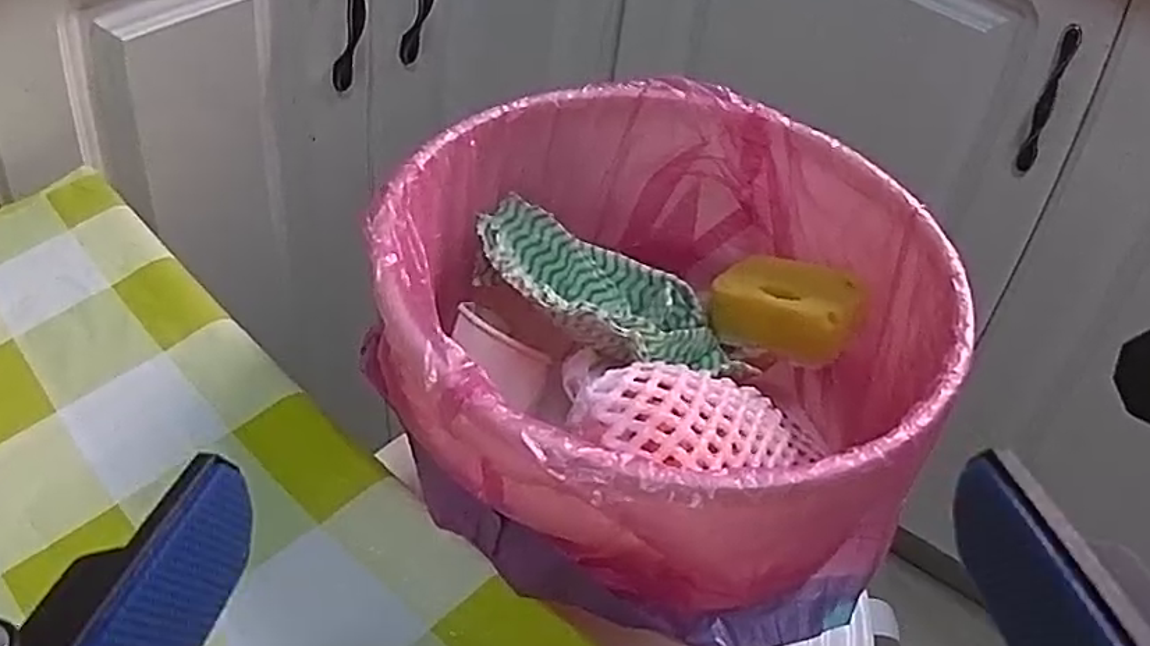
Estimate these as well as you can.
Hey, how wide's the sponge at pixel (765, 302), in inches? about 2.7in
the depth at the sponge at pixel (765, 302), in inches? about 14.9in
